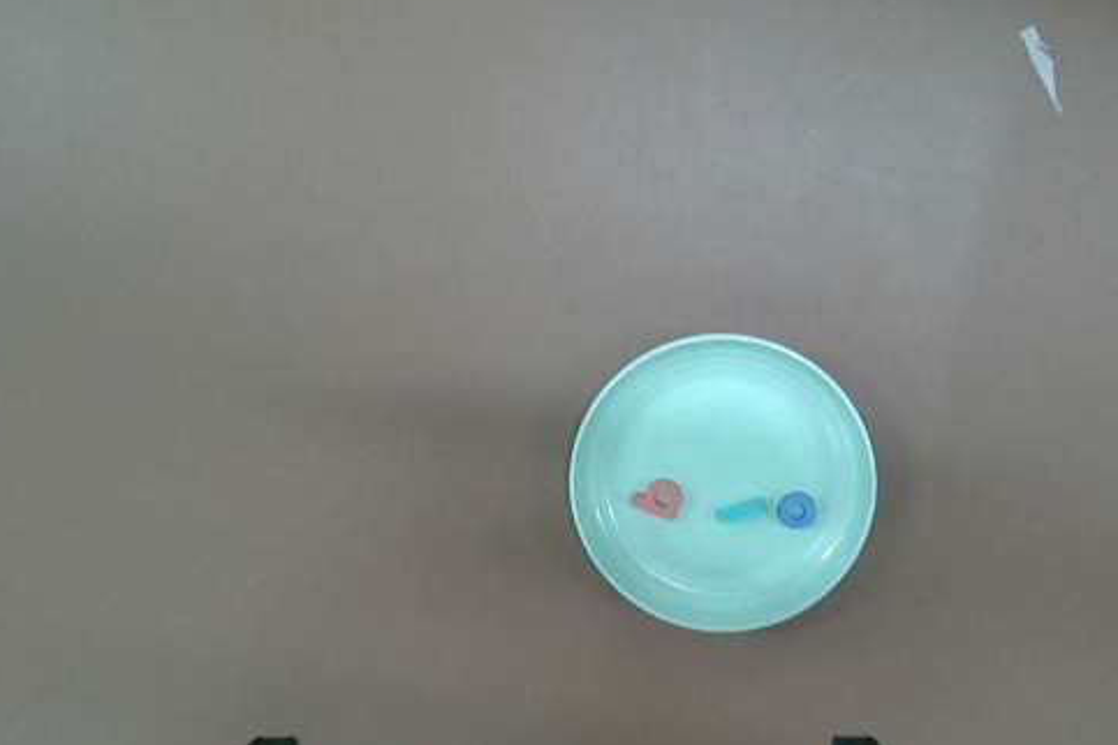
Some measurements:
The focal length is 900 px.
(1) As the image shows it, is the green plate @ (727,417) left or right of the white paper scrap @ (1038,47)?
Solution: left
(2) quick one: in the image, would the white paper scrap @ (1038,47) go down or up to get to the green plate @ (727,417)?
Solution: down
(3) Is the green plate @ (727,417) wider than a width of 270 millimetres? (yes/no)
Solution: No.
